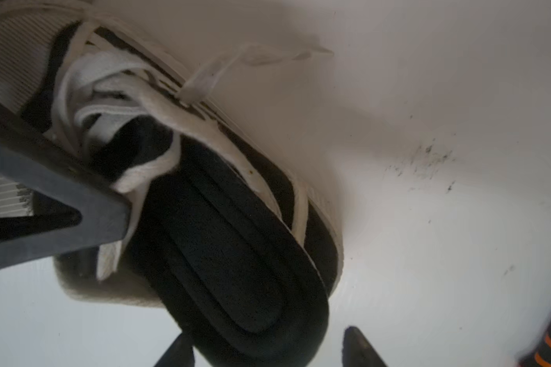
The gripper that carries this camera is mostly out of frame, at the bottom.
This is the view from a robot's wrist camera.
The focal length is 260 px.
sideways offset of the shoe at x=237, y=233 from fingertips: 0.5 in left
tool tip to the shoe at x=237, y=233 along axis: 1.5 in
